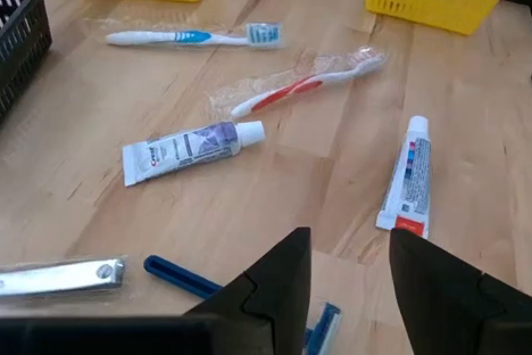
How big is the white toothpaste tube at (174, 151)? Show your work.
Physical span ≈ 10.0 cm
Edge pixels: (124, 166), (263, 126)
Span in pixels = √((263 − 124)² + (166 − 126)²) = 145 px
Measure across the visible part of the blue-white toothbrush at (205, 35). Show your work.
Physical span ≈ 15.4 cm
Edge pixels: (109, 35), (281, 35)
Span in pixels = 281 − 109 = 172 px
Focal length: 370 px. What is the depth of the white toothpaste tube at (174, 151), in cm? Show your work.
Depth = focal length × physical span ÷ span in pixels = 370 × 10.0 ÷ 145 = 25.5 cm
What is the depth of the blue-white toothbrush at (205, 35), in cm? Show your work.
Depth = focal length × physical span ÷ span in pixels = 370 × 15.4 ÷ 172 = 33.1 cm
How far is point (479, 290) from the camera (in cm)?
6.7
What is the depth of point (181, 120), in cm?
28.9
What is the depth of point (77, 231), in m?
0.224
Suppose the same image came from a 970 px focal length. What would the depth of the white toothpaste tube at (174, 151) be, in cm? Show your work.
Depth = focal length × physical span ÷ span in pixels = 970 × 10.0 ÷ 145 = 66.9 cm
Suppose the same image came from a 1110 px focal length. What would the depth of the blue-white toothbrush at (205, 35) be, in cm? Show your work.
Depth = focal length × physical span ÷ span in pixels = 1110 × 15.4 ÷ 172 = 99.4 cm
